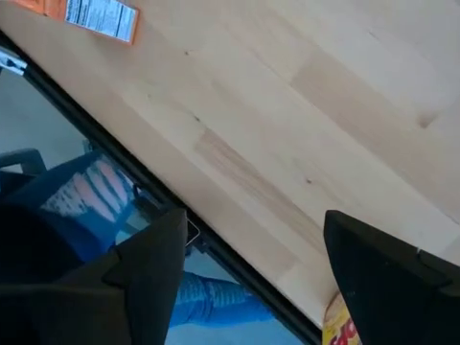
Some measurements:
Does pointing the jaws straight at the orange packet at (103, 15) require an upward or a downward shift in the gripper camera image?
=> up
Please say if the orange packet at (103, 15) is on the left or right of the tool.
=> left
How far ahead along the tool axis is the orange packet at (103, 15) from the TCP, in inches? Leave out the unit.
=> 10.0
